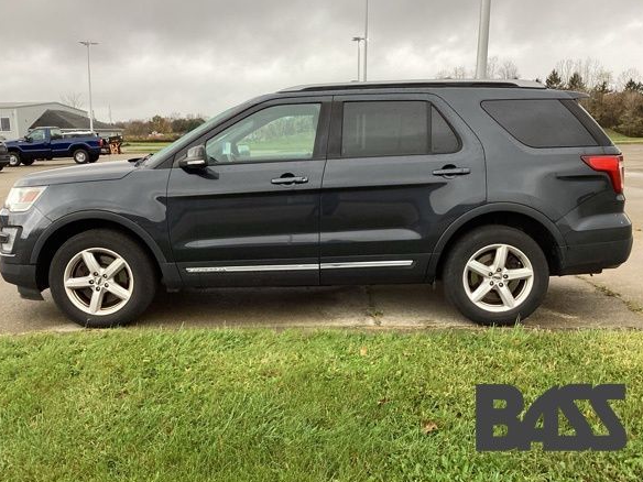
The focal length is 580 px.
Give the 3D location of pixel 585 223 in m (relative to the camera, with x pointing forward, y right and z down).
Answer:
(4.29, 1.93, -0.12)

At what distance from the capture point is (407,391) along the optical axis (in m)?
3.15

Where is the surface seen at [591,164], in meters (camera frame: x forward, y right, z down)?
(4.27, 1.96, -0.56)

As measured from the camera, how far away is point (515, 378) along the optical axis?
330cm

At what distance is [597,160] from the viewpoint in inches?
168

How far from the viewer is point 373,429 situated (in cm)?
277

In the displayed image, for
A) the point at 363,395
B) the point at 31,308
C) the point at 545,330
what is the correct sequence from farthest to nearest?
the point at 31,308 → the point at 545,330 → the point at 363,395

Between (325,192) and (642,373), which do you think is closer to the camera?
(642,373)

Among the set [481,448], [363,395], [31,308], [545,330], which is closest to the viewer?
[481,448]

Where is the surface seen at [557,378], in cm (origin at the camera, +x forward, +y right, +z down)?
(328, 132, 77)

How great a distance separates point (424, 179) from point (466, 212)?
39cm

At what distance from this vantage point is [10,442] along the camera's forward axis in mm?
2690

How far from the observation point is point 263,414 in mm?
2918

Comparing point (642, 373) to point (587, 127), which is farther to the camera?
point (587, 127)

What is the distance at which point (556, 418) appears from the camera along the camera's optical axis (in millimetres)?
2741

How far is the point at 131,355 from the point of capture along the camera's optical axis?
362 cm

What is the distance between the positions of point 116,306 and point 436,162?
8.61ft

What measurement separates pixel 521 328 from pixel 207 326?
232cm

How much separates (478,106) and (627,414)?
95.1 inches

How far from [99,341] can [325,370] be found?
1584mm

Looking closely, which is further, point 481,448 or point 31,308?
point 31,308

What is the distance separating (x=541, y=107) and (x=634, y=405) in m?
2.32

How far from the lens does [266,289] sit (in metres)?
5.52
